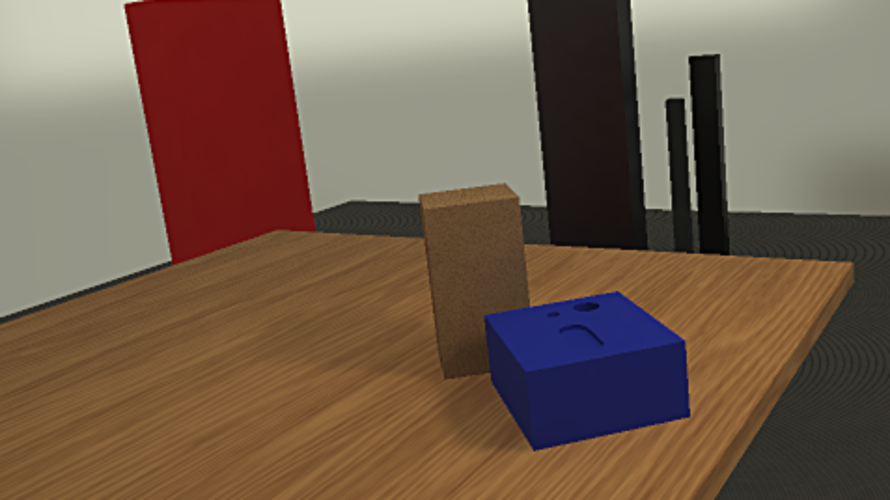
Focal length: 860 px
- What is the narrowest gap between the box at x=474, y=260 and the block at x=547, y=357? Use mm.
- about 19mm
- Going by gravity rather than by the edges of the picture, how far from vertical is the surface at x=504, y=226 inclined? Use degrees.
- about 0°
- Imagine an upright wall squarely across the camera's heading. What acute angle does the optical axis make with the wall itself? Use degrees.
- about 76°
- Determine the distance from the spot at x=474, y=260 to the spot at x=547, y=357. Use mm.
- about 173mm
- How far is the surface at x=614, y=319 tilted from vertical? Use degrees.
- about 90°
